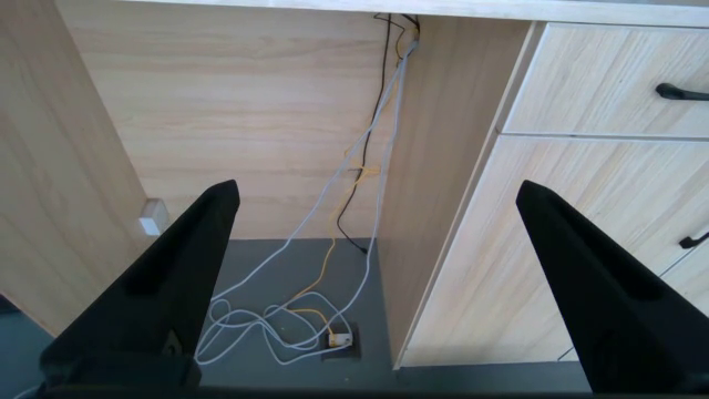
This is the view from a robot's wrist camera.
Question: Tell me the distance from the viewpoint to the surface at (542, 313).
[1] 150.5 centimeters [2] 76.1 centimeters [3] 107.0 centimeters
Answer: [2] 76.1 centimeters

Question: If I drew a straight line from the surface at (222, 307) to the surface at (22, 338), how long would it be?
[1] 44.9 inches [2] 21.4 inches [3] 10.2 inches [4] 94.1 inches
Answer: [2] 21.4 inches

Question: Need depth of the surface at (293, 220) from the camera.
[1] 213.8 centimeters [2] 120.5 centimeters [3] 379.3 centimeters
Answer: [2] 120.5 centimeters

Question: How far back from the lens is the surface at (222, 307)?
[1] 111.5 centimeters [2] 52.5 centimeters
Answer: [1] 111.5 centimeters

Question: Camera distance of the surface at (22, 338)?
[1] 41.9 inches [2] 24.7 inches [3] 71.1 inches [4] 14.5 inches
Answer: [1] 41.9 inches

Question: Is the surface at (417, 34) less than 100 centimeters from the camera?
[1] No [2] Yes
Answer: [2] Yes

